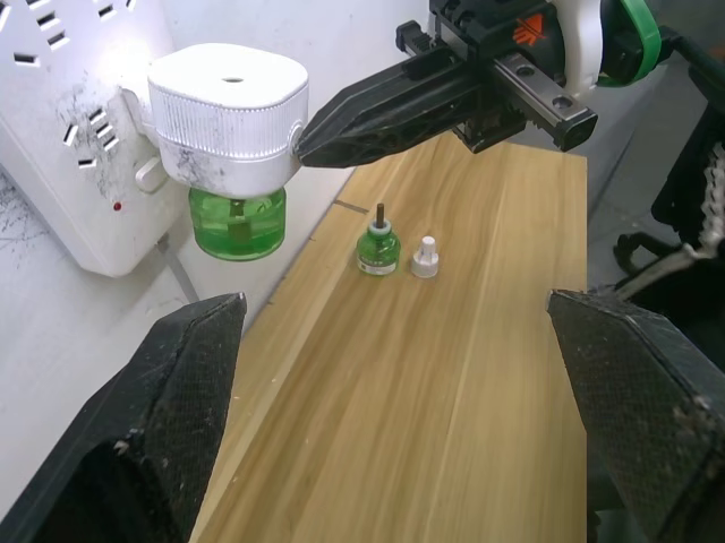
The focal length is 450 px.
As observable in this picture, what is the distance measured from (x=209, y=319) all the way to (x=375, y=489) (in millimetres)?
281

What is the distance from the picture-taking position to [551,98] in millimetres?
154

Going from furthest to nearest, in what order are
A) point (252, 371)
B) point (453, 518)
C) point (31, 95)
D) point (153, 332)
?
point (252, 371)
point (453, 518)
point (31, 95)
point (153, 332)

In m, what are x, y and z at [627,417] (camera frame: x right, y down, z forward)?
(0.044, 0.024, 0.074)

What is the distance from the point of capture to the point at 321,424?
1.163ft

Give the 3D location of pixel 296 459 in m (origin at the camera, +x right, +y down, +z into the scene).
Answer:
(-0.051, 0.141, 0.336)

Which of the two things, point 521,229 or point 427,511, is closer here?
point 427,511

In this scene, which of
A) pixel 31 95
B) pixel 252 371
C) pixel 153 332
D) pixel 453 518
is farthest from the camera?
pixel 252 371

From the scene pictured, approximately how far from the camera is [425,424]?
349 millimetres

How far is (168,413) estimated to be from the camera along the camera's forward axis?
6.4 centimetres

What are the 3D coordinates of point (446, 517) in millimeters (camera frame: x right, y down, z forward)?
(56, 168, 307)

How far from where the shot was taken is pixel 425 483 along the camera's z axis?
32.1cm

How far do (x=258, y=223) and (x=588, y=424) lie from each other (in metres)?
0.159

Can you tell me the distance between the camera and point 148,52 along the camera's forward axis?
200mm

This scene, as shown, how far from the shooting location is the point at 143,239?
0.224 m

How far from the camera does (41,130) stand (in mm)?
162

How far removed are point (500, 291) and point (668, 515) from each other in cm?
37.6

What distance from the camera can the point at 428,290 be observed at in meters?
0.437

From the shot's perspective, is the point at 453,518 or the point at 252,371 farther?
the point at 252,371

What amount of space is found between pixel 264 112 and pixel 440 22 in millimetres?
82

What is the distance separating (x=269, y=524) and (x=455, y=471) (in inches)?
5.38

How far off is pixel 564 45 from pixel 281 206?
0.451 feet

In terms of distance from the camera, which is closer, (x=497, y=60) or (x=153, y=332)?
(x=153, y=332)
